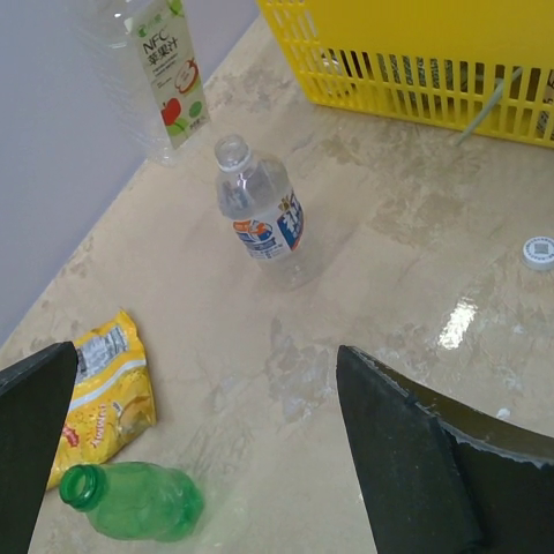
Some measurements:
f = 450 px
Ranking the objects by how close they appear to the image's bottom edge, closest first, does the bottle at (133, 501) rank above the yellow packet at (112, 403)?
yes
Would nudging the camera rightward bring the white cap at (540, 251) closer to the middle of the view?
yes
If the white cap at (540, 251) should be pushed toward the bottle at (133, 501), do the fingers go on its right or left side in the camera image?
right
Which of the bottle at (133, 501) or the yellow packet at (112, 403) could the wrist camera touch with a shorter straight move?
the bottle
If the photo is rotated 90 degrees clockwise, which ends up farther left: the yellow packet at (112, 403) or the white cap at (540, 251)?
the yellow packet
